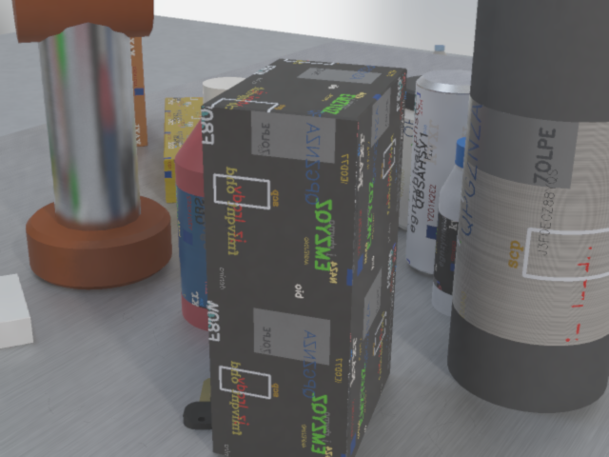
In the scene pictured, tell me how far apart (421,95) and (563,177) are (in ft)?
0.578

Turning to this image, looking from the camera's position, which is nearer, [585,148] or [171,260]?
[585,148]

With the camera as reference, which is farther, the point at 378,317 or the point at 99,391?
the point at 99,391

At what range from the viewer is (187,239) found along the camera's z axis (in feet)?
1.695

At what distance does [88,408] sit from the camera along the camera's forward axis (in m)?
0.455

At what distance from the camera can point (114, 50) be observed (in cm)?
54.9

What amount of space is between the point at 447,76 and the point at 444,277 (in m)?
0.132

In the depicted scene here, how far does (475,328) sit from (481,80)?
12.9cm

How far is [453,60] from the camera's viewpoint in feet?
4.172

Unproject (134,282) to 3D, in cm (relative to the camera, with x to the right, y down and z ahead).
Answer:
(-11.3, 3.6, 58.9)

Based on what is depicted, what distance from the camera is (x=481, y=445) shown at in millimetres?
431

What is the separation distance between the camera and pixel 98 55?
542 mm

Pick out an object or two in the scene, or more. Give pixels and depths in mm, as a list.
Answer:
- key (200, 410): 448 mm

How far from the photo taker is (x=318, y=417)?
0.395 metres

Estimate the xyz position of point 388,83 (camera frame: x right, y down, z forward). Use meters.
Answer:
(0.038, -0.065, 0.393)

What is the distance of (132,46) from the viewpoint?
0.833m

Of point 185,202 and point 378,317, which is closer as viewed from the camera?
point 378,317

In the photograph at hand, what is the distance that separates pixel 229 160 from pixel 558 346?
0.645ft
